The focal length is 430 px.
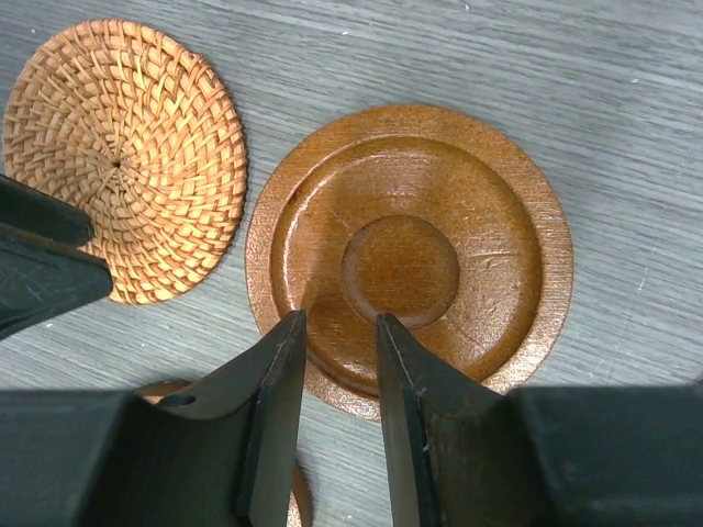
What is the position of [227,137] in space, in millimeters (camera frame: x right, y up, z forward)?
(-42, 46, 152)

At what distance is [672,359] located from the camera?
0.463ft

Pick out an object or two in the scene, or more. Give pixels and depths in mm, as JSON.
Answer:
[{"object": "wooden coaster", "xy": [409, 258], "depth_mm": 147}]

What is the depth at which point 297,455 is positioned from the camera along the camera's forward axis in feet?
0.59

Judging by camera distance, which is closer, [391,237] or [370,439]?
[391,237]

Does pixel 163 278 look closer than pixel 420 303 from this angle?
No

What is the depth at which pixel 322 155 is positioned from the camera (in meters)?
0.14

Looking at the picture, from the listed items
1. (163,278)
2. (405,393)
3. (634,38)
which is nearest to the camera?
(405,393)

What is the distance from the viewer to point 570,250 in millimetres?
131

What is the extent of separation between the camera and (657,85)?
0.13 metres

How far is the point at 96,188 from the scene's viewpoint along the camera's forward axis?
168 mm

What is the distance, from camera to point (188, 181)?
0.16m

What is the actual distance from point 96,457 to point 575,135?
148 millimetres

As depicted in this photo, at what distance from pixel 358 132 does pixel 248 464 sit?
106 mm

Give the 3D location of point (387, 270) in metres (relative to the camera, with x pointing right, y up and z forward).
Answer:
(0.014, -0.001, 0.150)

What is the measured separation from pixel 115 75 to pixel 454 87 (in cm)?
12.2

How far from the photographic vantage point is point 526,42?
5.20 inches

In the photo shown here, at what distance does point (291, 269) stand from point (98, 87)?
3.95 inches
